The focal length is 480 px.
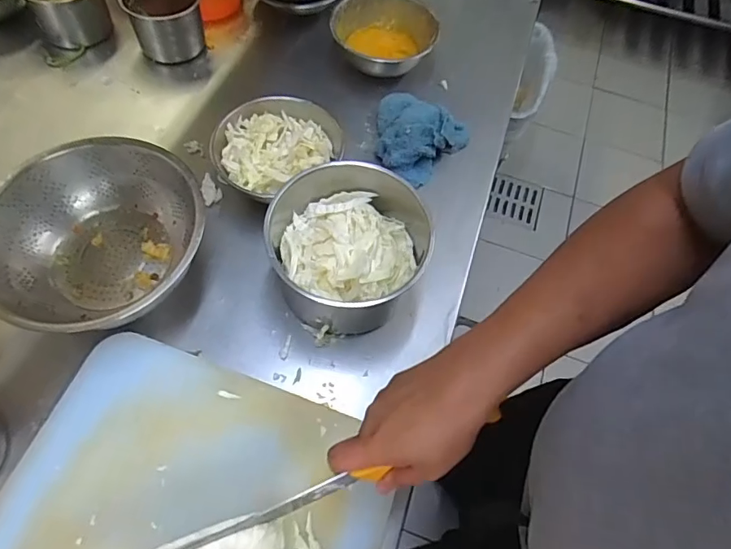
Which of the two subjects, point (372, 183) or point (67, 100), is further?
point (67, 100)

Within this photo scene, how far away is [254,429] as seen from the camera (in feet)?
1.623

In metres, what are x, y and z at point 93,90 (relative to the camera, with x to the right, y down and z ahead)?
(-0.441, -0.298, 0.739)

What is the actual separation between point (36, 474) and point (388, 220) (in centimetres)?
44.5

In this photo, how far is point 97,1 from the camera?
29.46 inches

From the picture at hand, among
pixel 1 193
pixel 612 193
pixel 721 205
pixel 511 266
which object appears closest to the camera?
pixel 721 205

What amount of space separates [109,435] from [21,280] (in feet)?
0.642

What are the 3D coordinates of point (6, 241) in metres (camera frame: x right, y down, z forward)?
(-0.393, -0.037, 0.507)

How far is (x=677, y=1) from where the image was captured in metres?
1.836

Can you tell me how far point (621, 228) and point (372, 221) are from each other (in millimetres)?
258

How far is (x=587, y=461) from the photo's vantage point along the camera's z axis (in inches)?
12.18

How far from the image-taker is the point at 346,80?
0.793m

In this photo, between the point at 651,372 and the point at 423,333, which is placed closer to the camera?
the point at 651,372

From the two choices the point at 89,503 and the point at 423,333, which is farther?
the point at 423,333

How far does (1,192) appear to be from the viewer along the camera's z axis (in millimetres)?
499

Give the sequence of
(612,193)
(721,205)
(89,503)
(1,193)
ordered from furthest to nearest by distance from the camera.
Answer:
(612,193), (1,193), (89,503), (721,205)

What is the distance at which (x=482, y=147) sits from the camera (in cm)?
72.2

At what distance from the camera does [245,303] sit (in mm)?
577

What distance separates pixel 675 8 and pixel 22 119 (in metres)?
2.215

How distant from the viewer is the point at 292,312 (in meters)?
0.573

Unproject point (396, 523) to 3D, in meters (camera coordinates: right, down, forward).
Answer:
(0.029, 0.243, 0.489)

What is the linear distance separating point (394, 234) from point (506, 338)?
229 millimetres

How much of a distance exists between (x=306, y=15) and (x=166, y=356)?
24.14 inches
